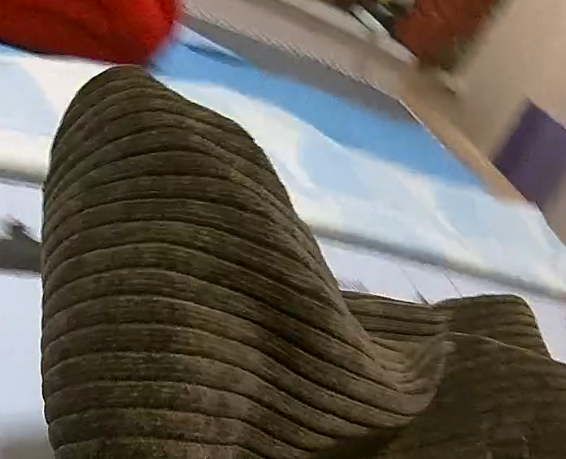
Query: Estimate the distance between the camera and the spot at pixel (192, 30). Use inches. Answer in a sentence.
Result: The distance between the lens and the spot at pixel (192, 30) is 43.9 inches.
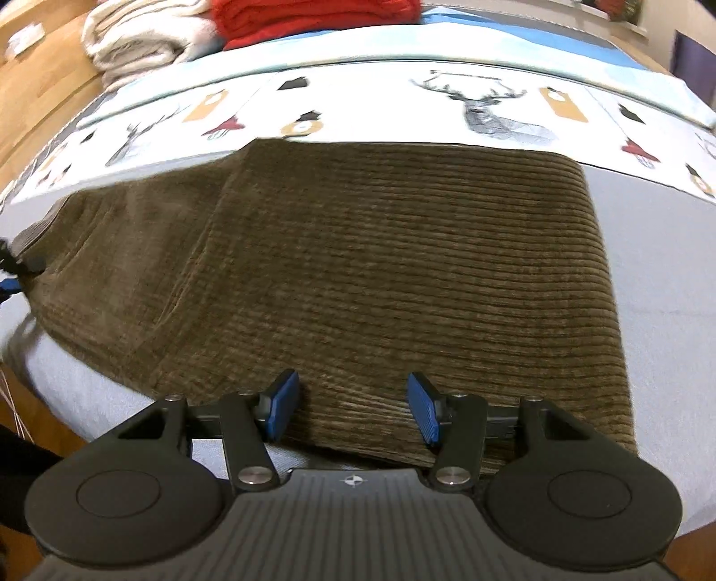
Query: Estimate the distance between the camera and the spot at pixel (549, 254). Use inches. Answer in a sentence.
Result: The distance between the lens and the spot at pixel (549, 254) is 7.7 inches.
